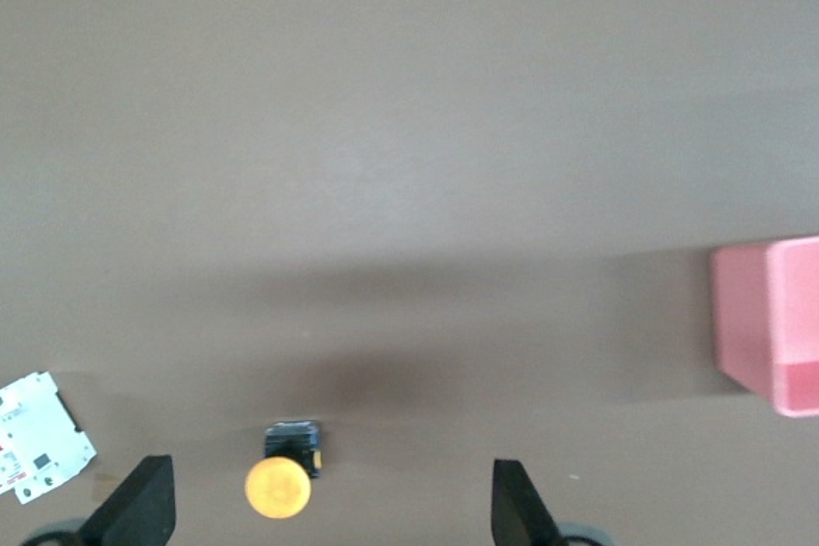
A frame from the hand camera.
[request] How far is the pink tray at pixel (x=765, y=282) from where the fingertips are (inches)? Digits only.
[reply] 12.3
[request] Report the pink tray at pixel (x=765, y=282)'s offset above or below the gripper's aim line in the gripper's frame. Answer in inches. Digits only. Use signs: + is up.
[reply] 1.4
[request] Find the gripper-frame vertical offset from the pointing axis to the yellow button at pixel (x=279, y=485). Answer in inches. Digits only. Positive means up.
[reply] -3.4
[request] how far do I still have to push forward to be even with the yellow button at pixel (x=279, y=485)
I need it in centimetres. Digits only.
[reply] 16.0
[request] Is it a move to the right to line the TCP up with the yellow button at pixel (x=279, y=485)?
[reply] no
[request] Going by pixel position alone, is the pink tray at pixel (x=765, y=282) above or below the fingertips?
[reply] above
